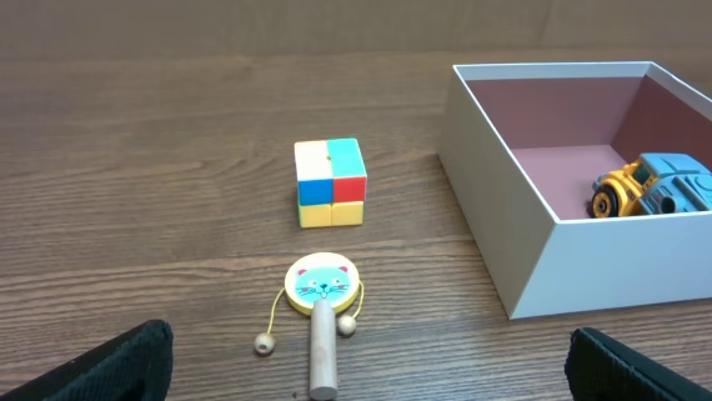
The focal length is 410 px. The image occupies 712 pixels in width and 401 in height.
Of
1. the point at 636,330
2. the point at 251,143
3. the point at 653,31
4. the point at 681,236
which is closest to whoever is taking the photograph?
the point at 681,236

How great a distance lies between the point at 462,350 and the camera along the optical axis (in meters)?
0.247

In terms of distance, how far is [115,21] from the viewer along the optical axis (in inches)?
20.39

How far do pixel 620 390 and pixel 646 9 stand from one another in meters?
0.723

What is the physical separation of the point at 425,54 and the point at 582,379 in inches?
21.94

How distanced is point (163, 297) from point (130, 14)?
412 mm

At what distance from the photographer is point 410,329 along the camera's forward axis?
258 millimetres

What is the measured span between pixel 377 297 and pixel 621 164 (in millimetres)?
292

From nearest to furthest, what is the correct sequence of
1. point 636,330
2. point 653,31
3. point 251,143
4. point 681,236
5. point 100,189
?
1. point 681,236
2. point 636,330
3. point 100,189
4. point 251,143
5. point 653,31

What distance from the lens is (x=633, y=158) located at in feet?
1.253

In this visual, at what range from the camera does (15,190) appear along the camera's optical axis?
351 mm

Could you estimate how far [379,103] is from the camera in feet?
1.552

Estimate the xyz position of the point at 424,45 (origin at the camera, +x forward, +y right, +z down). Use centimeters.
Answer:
(58.6, 10.0, -22.6)

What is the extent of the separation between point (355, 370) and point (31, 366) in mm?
185

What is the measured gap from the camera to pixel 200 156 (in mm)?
390

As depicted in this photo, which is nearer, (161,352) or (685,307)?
(161,352)

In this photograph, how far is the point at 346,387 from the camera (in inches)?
9.07

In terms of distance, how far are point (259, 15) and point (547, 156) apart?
39.9 cm

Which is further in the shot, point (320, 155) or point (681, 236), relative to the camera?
point (320, 155)

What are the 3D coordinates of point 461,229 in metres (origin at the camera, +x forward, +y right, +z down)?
(0.324, 0.085, 0.023)

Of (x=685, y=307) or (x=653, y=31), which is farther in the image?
(x=653, y=31)

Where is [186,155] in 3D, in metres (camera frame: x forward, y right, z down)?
(0.391, -0.161, -0.043)

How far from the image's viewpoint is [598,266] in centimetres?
22.8
